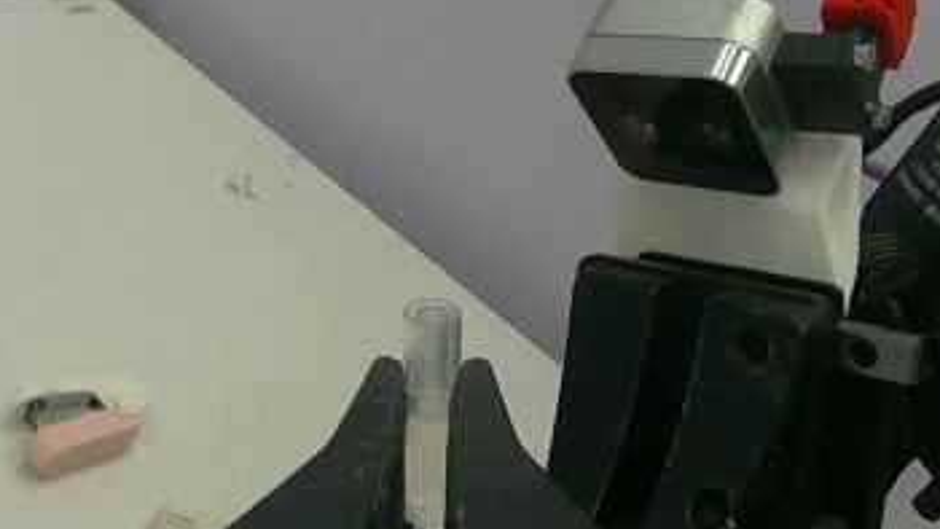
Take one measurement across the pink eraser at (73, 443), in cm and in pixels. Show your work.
True size ≈ 5.8 cm
Opposite edges: (25, 460), (142, 421)
Size in the image = sqrt((142 - 25)^2 + (460 - 421)^2) = 123 px
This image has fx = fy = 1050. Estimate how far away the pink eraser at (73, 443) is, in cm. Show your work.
Distance from the camera = focal length * true size / size in the image = 1050 * 5.8 / 123 = 49.5 cm
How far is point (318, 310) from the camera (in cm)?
71.9
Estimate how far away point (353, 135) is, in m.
0.897
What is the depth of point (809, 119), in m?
0.215
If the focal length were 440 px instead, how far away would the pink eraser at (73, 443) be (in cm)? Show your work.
Distance from the camera = focal length * true size / size in the image = 440 * 5.8 / 123 = 20.7 cm
